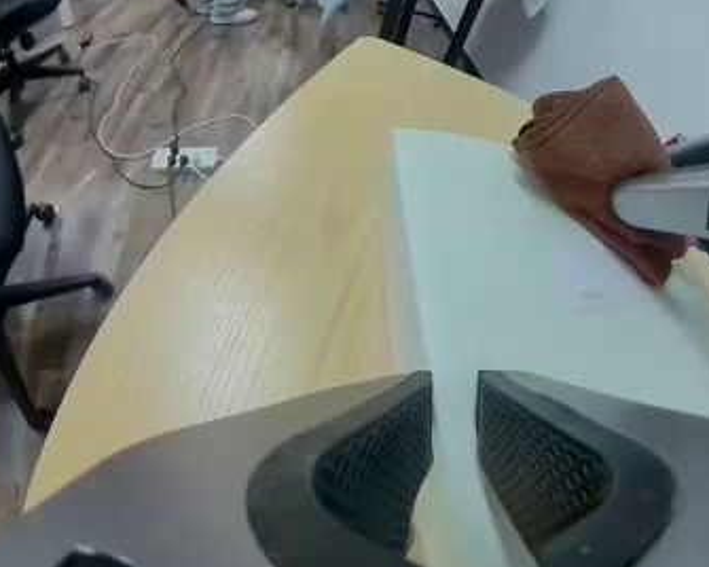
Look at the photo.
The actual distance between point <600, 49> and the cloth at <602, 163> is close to 1288 millimeters.
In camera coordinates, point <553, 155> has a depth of 136 millimeters.
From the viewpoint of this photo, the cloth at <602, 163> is 125 millimeters away.
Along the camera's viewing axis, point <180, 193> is 1048 millimeters out.
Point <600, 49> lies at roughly 756 millimeters from the camera.
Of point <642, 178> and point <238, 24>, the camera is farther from point <238, 24>.
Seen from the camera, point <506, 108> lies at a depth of 316 millimeters.
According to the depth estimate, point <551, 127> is 132 millimeters from the camera.
